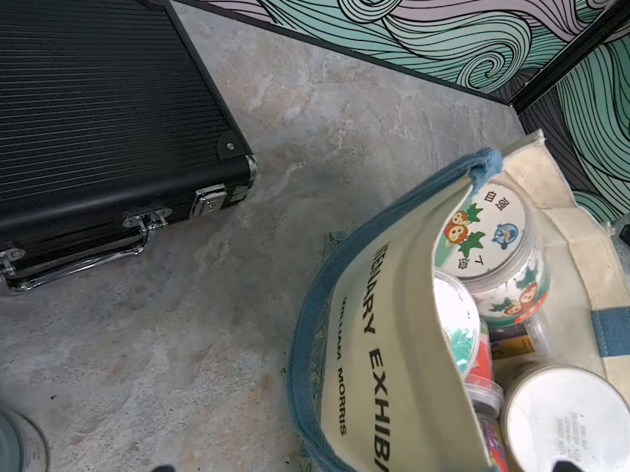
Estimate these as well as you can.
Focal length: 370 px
Question: Quick one: the flat black ribbed case near (15,102) or the silver lid near (568,431), which is farther out from the camera? Return JSON.
Answer: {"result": "flat black ribbed case"}

Question: The silver lid near (568,431) from the flat black ribbed case near (15,102), distance, in cm? Return JSON.
Answer: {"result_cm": 43.8}

Question: Guess how far the point at (573,133) is from the lens. Use cm. Return JSON.
Answer: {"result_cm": 73.8}

Question: Which of the point at (329,214) or the cartoon-sticker lid near (490,232) is the shorter distance from the camera? Return JSON.
Answer: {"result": "cartoon-sticker lid near (490,232)"}

